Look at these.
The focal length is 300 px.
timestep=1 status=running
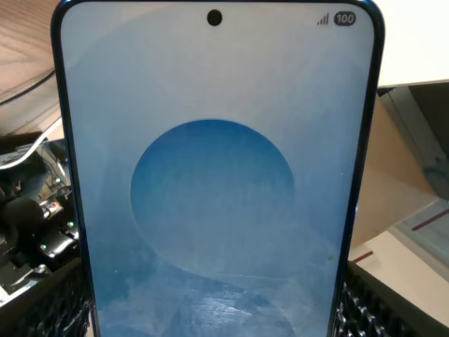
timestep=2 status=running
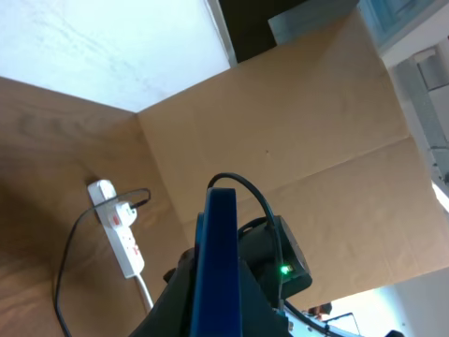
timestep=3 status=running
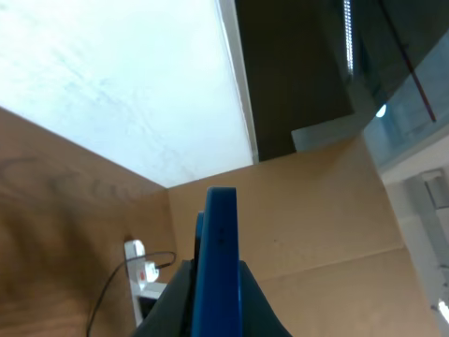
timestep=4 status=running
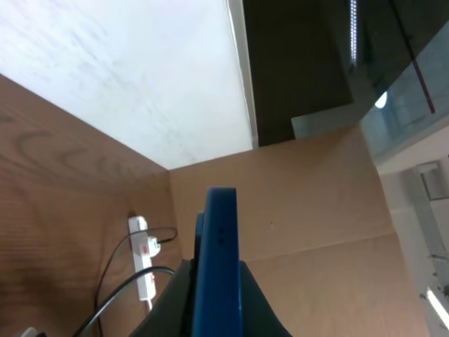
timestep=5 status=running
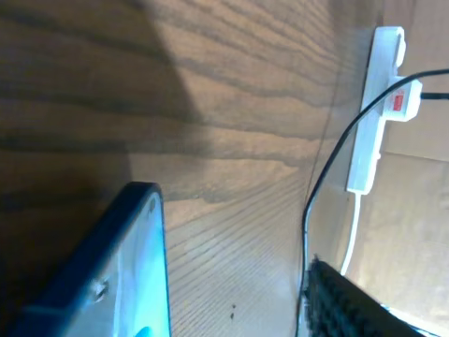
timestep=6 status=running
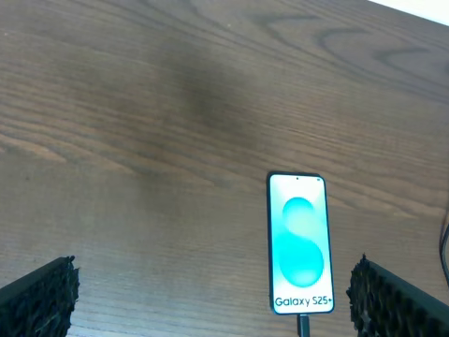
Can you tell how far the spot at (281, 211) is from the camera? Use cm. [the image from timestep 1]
8.1 centimeters
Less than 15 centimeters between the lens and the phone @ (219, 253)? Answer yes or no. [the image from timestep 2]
Yes
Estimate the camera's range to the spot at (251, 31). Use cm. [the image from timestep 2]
91.0 centimeters
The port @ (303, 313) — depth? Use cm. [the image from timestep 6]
33.8 centimeters
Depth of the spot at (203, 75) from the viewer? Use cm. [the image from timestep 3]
50.8 centimeters
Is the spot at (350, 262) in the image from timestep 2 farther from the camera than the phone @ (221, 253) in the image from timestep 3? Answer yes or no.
Yes
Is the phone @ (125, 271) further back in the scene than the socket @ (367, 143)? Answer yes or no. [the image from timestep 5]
No
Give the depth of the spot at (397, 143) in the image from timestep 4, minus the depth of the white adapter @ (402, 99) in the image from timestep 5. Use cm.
197.6 centimeters
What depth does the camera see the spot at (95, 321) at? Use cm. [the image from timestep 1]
9.1 centimeters
